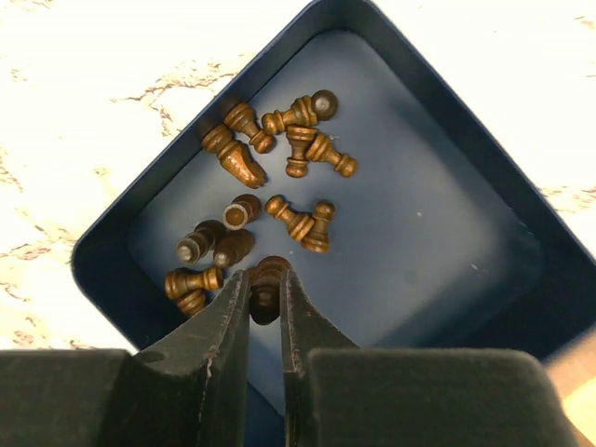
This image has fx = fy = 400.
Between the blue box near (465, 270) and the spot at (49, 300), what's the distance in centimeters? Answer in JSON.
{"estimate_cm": 25.8}
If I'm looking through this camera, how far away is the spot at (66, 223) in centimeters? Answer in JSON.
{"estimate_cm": 24.5}
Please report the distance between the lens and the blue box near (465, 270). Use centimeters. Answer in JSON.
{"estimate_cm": 23.0}
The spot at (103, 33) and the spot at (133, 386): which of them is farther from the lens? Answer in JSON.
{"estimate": "spot at (103, 33)"}
